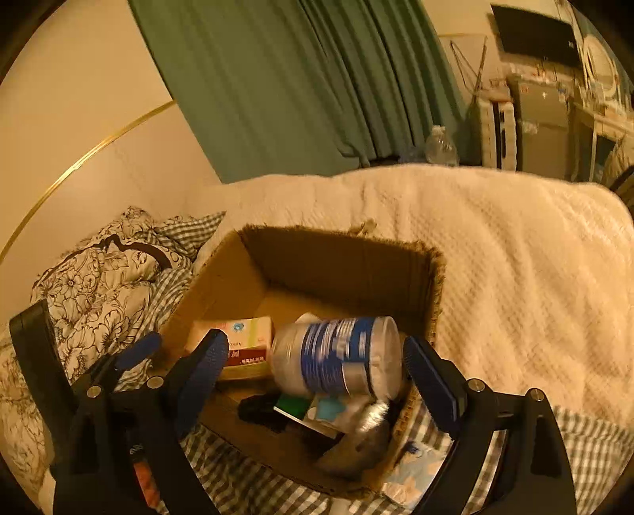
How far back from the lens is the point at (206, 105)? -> 0.87 m
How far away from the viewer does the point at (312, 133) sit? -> 1.53 m
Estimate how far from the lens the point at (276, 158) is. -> 1.31 m
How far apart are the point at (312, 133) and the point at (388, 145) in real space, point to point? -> 0.98 m
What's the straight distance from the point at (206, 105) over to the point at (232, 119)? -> 0.17 m
